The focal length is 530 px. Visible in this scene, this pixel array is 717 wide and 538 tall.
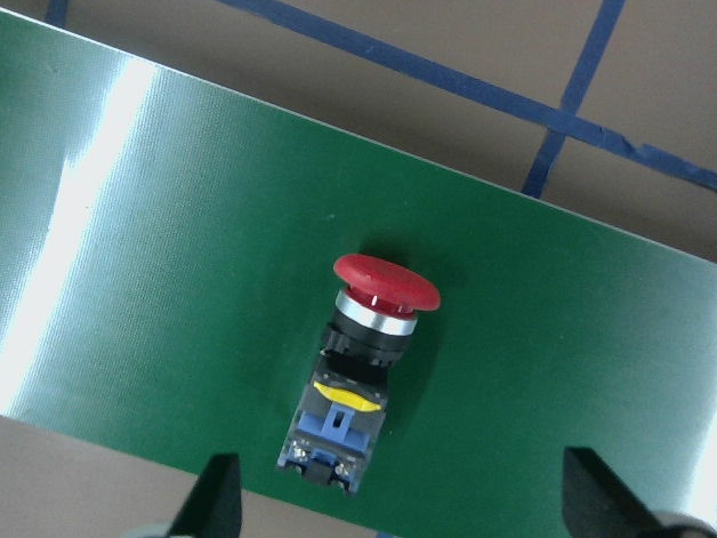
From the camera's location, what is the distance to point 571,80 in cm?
25.3

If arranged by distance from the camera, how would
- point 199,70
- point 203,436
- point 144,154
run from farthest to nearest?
point 199,70 > point 203,436 > point 144,154

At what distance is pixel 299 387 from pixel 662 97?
220 mm

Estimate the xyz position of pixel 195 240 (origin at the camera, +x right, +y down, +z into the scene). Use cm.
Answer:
(-6.2, -1.1, 20.1)

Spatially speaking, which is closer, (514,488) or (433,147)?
(514,488)

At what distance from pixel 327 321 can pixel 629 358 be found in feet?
0.399

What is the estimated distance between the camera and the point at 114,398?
21.3 cm

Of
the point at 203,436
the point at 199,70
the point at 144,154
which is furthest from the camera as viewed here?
the point at 199,70

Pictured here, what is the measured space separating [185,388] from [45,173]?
0.319 ft

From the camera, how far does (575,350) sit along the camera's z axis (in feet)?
0.687

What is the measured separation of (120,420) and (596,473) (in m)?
0.177

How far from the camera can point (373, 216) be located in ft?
0.654

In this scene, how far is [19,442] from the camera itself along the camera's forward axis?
297 mm

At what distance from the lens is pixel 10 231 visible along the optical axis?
0.658 ft

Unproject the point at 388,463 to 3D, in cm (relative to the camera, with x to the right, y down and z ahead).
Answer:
(1.2, 8.0, 21.8)

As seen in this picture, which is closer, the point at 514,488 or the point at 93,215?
the point at 93,215

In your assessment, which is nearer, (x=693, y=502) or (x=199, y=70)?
(x=693, y=502)

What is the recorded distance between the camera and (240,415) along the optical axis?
21.4 cm

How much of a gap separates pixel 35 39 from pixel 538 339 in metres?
0.216

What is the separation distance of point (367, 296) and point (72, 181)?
118mm

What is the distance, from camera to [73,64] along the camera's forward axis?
7.40 inches

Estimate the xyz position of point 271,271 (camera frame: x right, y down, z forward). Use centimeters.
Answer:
(-3.4, 0.1, 20.4)

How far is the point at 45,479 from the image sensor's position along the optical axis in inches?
11.85
